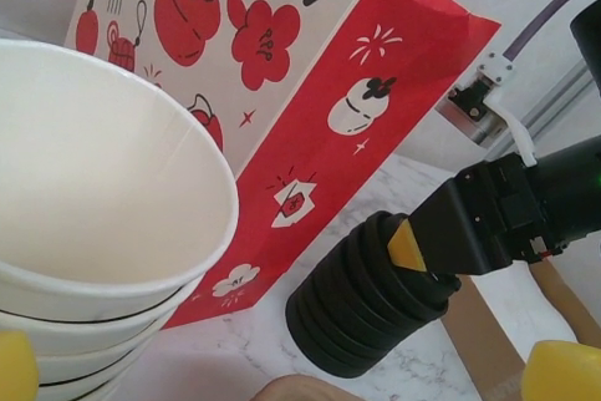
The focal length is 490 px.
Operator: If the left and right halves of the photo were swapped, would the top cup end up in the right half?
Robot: Yes
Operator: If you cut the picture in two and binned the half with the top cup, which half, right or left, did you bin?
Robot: Left
